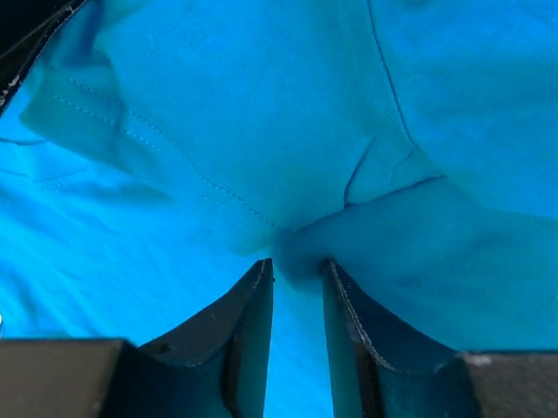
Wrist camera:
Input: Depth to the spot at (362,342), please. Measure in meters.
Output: Roughly 0.077 m
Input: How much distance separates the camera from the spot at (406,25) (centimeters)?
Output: Roughly 9.3 cm
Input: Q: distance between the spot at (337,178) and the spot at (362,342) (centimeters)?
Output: Roughly 6.1 cm
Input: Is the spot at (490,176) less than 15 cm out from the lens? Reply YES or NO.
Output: YES
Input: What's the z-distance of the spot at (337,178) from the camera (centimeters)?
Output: Roughly 12.7 cm
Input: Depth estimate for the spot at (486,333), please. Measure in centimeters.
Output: Roughly 12.8 cm
